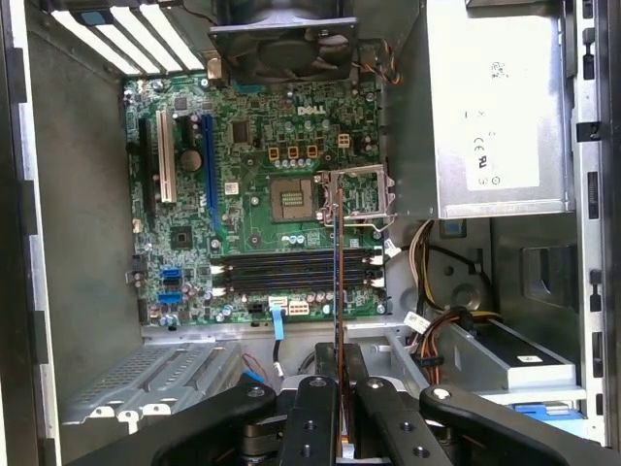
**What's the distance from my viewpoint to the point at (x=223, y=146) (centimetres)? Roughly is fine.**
37 centimetres.

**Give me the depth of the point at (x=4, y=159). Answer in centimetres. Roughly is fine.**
22 centimetres.

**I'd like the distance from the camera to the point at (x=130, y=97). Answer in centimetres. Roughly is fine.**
37 centimetres.

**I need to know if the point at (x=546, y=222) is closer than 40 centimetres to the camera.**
Yes.

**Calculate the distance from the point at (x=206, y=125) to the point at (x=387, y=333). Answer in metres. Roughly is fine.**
0.26 metres.

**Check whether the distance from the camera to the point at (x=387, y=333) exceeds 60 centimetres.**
No.

